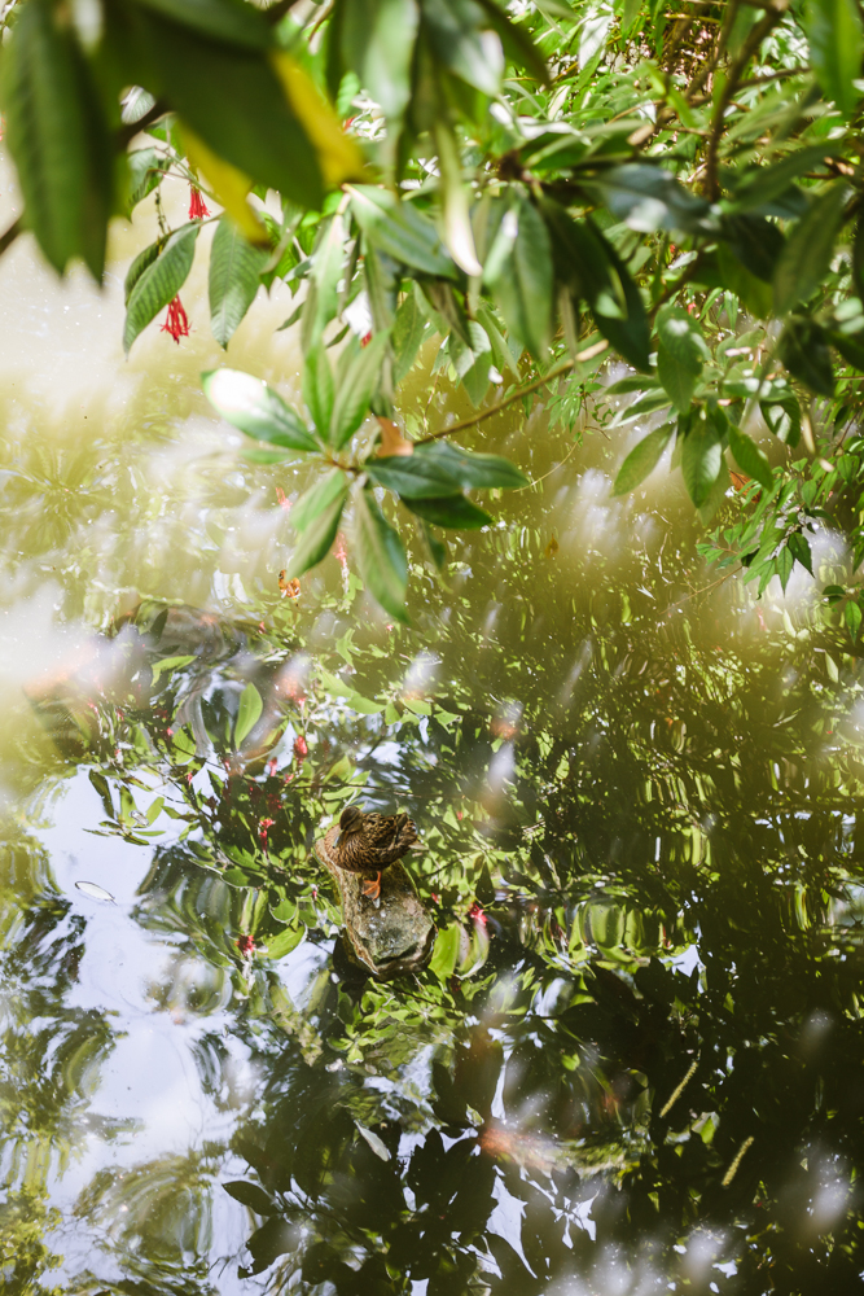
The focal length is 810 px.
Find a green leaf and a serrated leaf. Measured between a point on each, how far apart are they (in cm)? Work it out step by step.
Green leaf: at (523, 276), depth ~ 70.5 cm
Serrated leaf: at (381, 556), depth ~ 81.2 cm
Gap in the image plane ~ 26.6 cm
Depth gap = 81.2 - 70.5 = 10.7 cm
Total distance = sqrt(gap in the image plane**2 + depth gap**2) = sqrt(26.6**2 + 10.7**2) = 28.7 cm
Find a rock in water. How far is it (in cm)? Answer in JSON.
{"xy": [384, 922], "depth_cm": 236.2}
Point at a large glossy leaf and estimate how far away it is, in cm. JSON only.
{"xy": [600, 283], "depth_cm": 72.7}
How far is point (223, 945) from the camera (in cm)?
236.8
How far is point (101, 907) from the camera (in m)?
2.426
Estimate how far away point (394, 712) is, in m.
2.875
